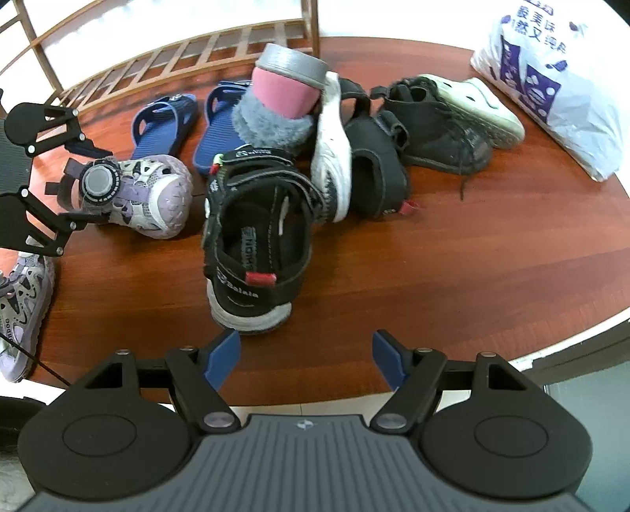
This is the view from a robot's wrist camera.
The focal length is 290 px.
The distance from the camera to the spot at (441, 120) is 255 millimetres.
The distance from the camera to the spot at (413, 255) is 263 millimetres.
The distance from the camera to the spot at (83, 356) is 225 millimetres.
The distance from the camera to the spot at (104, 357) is 225 millimetres.
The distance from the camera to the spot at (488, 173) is 314 millimetres.
